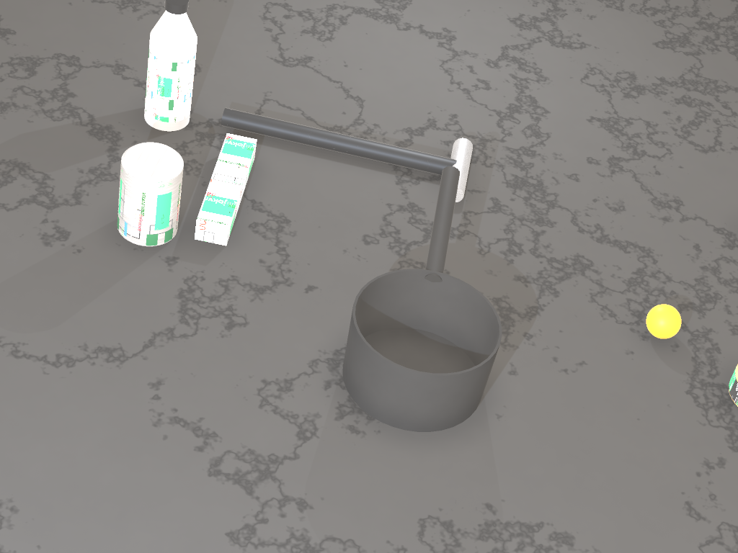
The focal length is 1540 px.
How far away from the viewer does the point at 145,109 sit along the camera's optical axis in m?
2.05

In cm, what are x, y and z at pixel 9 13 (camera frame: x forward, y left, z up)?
(219.4, 51.4, 37.6)

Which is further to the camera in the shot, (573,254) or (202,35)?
(202,35)

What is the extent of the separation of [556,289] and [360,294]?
0.32m

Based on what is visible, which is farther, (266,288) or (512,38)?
(512,38)

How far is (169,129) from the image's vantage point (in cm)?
205.0

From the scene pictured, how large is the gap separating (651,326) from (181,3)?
0.71 m

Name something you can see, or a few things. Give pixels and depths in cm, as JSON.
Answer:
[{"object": "ball", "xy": [663, 321], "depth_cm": 187.2}, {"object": "bottle", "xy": [171, 69], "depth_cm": 198.4}]

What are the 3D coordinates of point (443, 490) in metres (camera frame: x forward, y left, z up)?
(1.664, -0.081, -0.232)

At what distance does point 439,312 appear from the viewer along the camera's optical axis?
5.959 ft

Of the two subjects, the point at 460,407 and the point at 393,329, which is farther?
the point at 393,329

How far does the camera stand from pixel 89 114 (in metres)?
2.05

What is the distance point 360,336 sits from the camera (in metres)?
1.68

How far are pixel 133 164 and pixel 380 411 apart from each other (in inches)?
16.49

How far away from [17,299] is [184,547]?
399 mm

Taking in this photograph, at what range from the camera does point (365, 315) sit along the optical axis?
70.23 inches

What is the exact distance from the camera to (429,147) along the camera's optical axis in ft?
6.94

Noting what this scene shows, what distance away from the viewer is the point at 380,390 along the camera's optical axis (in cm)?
169.5
